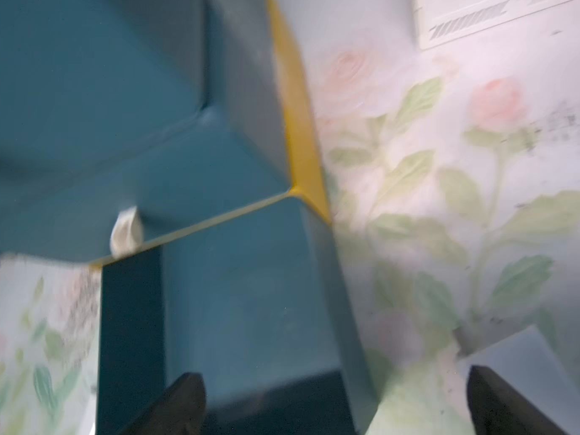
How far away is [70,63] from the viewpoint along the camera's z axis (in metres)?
0.099

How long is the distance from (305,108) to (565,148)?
0.697 feet

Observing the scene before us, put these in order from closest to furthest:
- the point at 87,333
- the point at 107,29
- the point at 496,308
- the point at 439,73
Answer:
the point at 107,29
the point at 496,308
the point at 439,73
the point at 87,333

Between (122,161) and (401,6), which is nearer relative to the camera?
(122,161)

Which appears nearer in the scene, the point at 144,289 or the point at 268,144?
the point at 268,144

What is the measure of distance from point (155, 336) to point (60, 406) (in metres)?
0.161

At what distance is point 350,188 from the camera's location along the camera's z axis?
0.250 m

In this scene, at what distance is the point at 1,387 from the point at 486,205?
1.854ft

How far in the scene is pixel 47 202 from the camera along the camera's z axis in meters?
0.166

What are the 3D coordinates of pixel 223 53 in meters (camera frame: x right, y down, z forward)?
(-0.030, -0.071, 0.136)

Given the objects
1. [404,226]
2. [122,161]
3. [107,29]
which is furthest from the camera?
[404,226]

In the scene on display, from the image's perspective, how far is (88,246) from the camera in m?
0.219

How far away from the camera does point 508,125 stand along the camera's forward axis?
8.01 inches

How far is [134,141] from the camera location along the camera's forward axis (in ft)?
0.433

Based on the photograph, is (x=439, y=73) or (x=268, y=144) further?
(x=439, y=73)

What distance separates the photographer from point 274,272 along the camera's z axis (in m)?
0.256

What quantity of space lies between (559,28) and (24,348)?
2.132 ft

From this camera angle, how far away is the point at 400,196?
0.743ft

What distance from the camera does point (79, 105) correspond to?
114 millimetres

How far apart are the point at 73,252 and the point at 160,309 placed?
0.304 feet

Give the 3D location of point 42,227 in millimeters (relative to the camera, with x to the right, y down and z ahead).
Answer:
(-144, 5, 187)

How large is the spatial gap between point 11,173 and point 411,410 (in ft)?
0.815

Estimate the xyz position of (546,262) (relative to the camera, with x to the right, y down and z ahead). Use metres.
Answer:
(0.171, 0.028, 0.168)
